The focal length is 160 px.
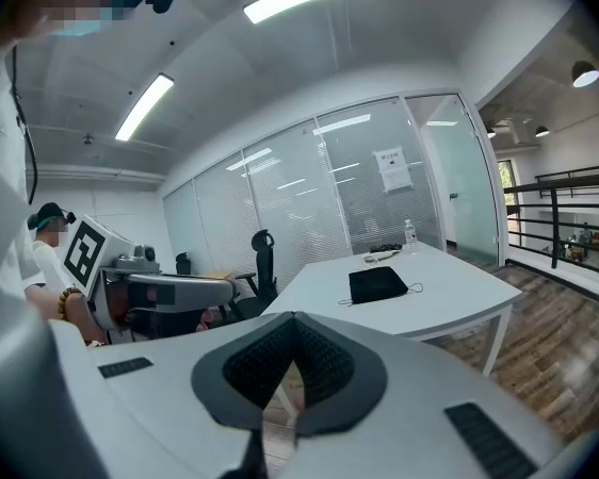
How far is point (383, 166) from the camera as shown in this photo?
156.7cm

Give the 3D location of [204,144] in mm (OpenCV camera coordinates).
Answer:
(-1589, -1593, 2205)

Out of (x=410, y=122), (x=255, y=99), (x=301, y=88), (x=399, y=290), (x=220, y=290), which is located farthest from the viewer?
(x=255, y=99)

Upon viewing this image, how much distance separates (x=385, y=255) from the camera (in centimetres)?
100.3

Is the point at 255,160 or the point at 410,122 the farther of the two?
the point at 255,160

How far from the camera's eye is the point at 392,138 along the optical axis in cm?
148.5

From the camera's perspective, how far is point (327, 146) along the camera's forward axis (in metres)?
1.71

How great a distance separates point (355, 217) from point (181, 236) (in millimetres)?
2962

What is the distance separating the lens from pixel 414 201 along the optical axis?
153.5 cm

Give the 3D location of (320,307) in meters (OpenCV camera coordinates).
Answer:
(0.088, 0.285, 0.646)

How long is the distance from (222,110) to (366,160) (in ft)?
7.77

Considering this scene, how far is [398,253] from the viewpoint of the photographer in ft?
3.37

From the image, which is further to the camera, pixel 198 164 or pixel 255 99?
pixel 198 164

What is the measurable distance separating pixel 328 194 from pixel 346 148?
0.57 metres

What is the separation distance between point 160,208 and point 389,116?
4167 millimetres

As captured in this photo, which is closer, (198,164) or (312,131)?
(312,131)

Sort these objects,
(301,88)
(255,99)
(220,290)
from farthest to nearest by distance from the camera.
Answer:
(255,99) → (301,88) → (220,290)

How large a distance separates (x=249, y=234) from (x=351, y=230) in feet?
4.33

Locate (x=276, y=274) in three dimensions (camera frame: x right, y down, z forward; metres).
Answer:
(-0.307, 0.467, 2.126)

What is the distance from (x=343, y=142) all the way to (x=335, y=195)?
63.8cm

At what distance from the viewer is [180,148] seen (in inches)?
93.19

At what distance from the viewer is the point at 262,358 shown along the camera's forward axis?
0.244 feet

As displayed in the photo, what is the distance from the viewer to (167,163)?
2522 mm
